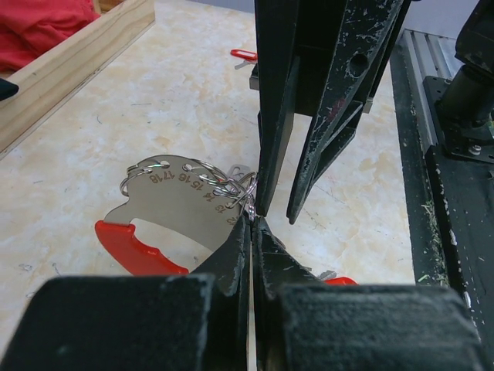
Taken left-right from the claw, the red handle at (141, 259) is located sixty-two millimetres left.
